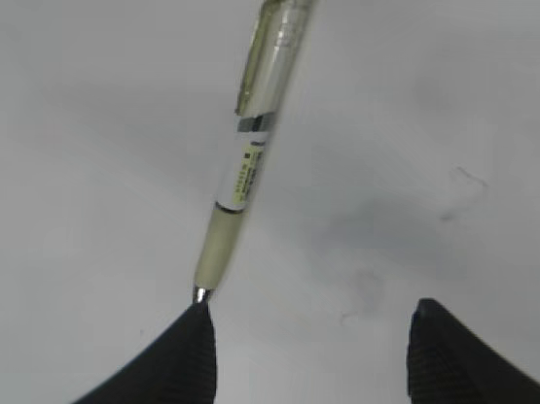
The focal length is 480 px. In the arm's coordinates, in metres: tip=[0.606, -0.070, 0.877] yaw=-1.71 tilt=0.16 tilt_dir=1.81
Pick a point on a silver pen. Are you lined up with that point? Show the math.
Silver pen: at (284, 18)
Where the gripper would land: (335, 187)
Error right in the picture ≈ -0.020 m
Error up in the picture ≈ 0.062 m
Picture right, in the arm's axes = (cos(yaw), sin(yaw)) = (cos(-1.71), sin(-1.71)) = (-0.139, -0.990)
Picture up, in the arm's axes = (-sin(yaw), cos(yaw)) = (0.990, -0.139)
Move = error right · picture right + error up · picture up = -0.020 · (-0.139, -0.990) + 0.062 · (0.990, -0.139) = (0.064, 0.011) m
Goal = tip + move = (0.606, -0.070) + (0.064, 0.011) = (0.670, -0.059) m
Length of the move = √(0.064² + 0.011²) = 0.065 m
Lined up (within 0.02 m)? 0.065 ≥ 0.02, so no
